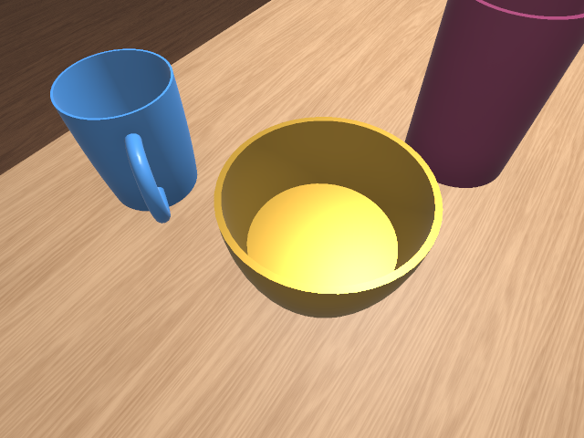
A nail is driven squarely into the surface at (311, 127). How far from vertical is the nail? 88°
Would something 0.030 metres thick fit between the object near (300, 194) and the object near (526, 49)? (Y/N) Y
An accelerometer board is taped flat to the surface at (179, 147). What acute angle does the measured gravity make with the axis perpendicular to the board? 88°
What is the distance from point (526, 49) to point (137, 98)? 0.263 metres
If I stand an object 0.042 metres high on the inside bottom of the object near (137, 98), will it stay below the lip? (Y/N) Y
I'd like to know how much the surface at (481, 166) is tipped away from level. 90°
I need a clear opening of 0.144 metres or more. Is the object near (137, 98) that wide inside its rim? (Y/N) N
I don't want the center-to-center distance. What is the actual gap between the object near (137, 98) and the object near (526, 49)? 0.175 metres
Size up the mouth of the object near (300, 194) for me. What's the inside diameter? 0.125 metres
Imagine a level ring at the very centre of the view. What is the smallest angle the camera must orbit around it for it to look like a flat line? 54°
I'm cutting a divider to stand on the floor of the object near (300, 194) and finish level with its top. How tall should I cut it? 0.055 metres
